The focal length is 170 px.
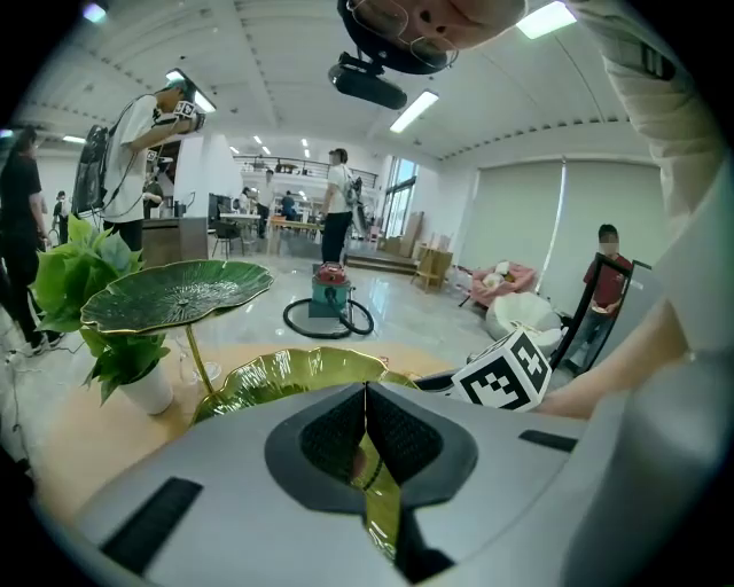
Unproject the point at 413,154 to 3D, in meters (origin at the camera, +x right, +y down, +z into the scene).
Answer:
(1.087, -3.233, 3.203)

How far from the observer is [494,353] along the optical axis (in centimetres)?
13.6

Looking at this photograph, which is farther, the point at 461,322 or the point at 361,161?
the point at 361,161

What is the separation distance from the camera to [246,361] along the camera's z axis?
1.142ft

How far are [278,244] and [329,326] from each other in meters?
2.93

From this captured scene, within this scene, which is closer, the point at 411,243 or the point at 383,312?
the point at 383,312

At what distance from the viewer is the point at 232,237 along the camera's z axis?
263.2cm

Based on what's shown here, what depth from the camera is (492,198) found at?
252.4 cm

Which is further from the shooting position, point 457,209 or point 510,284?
point 457,209

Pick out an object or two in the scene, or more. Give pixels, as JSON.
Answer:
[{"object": "potted plant", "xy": [109, 345]}]

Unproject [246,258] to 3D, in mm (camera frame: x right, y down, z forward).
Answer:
(-2190, -707, 2790)

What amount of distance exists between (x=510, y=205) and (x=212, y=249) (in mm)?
5572

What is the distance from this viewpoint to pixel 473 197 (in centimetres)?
288.9

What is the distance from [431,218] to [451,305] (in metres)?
2.54

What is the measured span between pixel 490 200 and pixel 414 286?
7.251ft

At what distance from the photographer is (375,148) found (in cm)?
306.8

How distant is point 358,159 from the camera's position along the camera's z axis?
5.21 meters

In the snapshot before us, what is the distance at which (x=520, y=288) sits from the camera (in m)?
1.83
